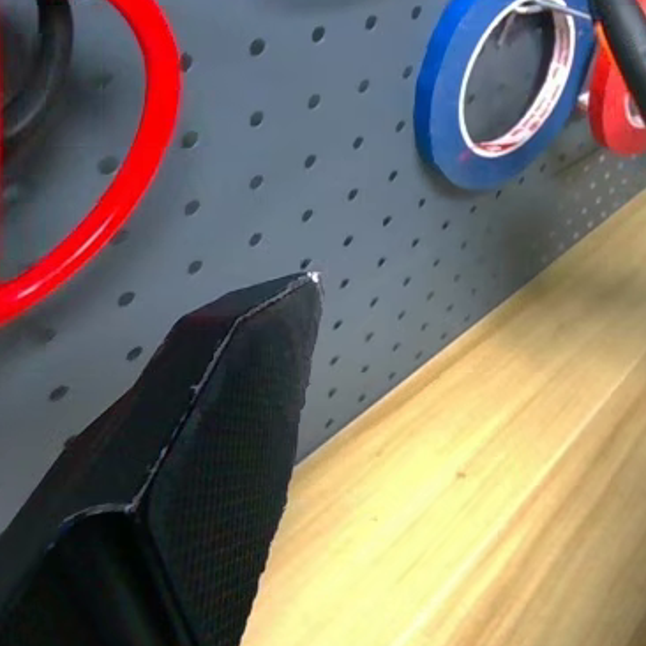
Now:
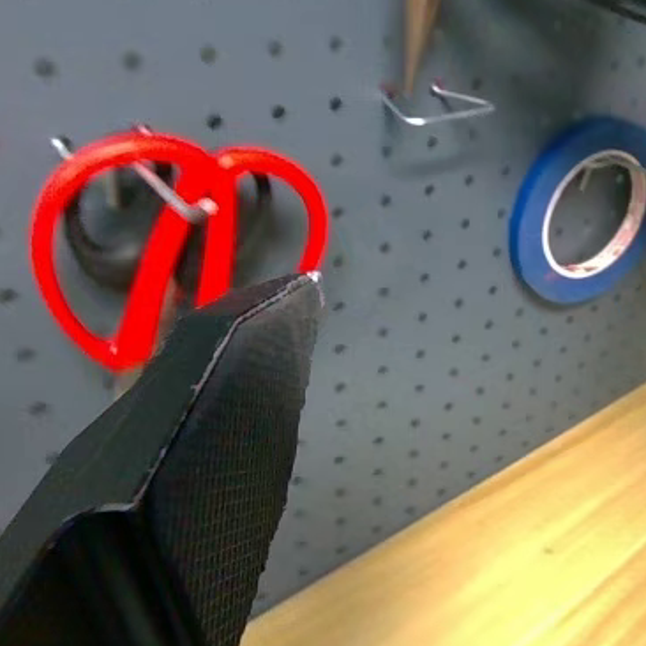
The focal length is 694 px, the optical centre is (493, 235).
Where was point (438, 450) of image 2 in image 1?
[326, 377]
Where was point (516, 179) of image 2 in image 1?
[428, 24]
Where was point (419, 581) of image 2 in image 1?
[314, 535]
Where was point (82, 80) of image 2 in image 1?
out of view
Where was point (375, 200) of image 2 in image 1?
[241, 45]
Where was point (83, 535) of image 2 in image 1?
on the gripper
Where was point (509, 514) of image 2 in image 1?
[411, 438]
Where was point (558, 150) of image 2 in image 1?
out of view
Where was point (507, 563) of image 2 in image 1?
[417, 497]
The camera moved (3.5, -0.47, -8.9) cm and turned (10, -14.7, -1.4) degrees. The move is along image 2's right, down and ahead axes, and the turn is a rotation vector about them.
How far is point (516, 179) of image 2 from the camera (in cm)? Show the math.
Match in image 1: (428, 24)
Lens distortion: small
Without the rotation = (428, 24) rotated by (-10, 14.7, 1.4) degrees = (610, 151)
Shift in x = 610 − 516 = 94 px
Pixels from centre = 610 − 493 = 117 px
Depth = (focal length × move right − pixels from centre × move ahead) ÷ shift = (694 × 3.5 − 117 × (-8.9)) ÷ 94 = (2429 − (-1041.3)) ÷ 94 = 3470.3 ÷ 94 = 36.9 cm
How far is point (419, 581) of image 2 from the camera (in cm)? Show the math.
Match in image 1: (314, 535)
Lens distortion: small
Without the rotation = (314, 535) rotated by (-10, 14.7, 1.4) degrees = (479, 676)
Shift in y = 676 − 581 = 95 px
Pixels from centre = 676 − 235 = 441 px
Depth = (focal length × move down − pixels from centre × move ahead) ÷ shift = (694 × (-0.47) − 441 × (-8.9)) ÷ 95 = (-326.18 − (-3924.9)) ÷ 95 = 3598.72 ÷ 95 = 37.9 cm
